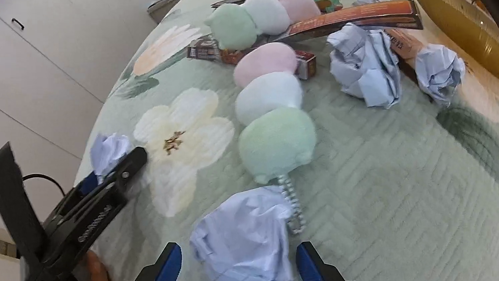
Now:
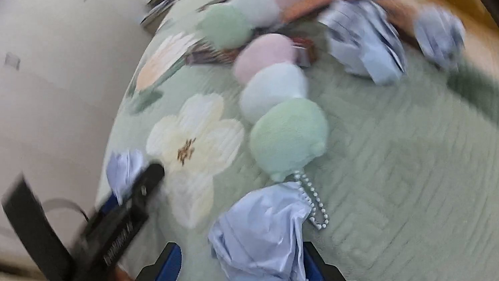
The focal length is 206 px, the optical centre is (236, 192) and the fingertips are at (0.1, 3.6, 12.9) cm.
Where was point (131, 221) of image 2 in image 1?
[109, 204]
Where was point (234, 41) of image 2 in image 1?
[239, 43]
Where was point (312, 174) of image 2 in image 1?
[295, 181]
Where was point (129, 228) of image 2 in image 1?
[106, 212]
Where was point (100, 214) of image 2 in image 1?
[78, 193]
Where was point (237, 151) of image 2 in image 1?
[224, 149]
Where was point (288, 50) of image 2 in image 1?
[290, 61]
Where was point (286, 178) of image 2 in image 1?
[270, 181]
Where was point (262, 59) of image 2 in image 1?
[263, 66]
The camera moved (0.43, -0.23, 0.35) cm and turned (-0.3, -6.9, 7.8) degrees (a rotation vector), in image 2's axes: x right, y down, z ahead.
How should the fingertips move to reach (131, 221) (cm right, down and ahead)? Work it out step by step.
Same point in image 1: (109, 204)
Lens distortion: too large to triangulate
Estimated depth ≈ 12.9 cm
Right of the camera ≈ -7.4 cm
Down from the camera ≈ 2.0 cm
From the fingertips = (right, down, depth) − fingertips = (-7.4, 2.0, 12.9) − (0.1, 3.6, 12.9) = (-7.5, -1.6, 0.0) cm
Would closing now pinch that exact spot? no
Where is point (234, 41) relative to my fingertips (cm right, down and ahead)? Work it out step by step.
Same point in image 1: (239, 43)
Lens distortion: too large to triangulate
Estimated depth ≈ 14.1 cm
Right of the camera ≈ -0.2 cm
Down from the camera ≈ -12.8 cm
From the fingertips = (right, down, depth) − fingertips = (-0.2, -12.8, 14.1) − (0.1, 3.6, 12.9) = (-0.3, -16.4, 1.2) cm
Would closing now pinch that exact spot? no
